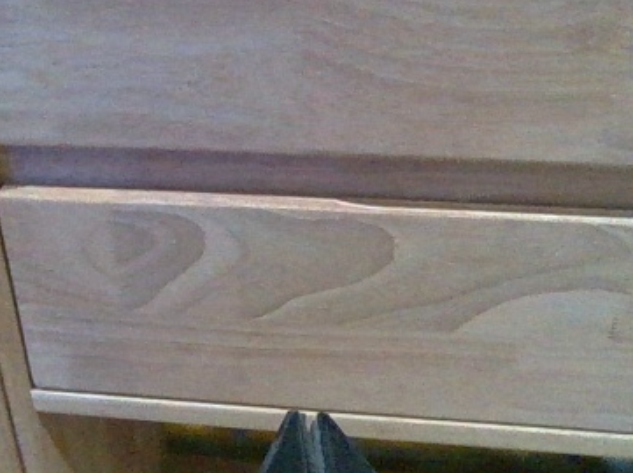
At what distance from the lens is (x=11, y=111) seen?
1.106 ft

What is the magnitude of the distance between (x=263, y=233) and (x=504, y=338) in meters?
0.14

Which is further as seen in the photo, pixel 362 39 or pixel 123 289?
pixel 123 289

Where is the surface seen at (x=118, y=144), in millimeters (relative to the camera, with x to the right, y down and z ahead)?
(-99, -46, 343)

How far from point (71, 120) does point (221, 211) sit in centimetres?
8.7

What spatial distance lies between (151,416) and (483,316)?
0.690ft

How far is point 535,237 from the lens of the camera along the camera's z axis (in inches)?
13.93

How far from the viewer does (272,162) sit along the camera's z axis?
34.7 cm

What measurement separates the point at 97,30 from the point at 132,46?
0.057ft

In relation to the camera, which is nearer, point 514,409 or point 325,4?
point 325,4

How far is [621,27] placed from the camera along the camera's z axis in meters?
0.30

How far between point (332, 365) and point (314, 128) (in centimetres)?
14.1

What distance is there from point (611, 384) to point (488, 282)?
0.317ft

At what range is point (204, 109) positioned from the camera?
0.33 m

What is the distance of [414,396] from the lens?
406mm

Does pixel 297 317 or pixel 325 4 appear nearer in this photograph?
pixel 325 4

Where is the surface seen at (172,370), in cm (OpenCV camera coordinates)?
(-8.7, 8.1, 41.0)

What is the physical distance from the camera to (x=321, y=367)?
40.1 centimetres

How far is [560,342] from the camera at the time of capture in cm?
38.2

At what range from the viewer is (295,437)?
0.09 metres

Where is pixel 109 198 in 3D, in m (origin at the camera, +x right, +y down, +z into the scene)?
(-0.108, -0.020, 0.359)
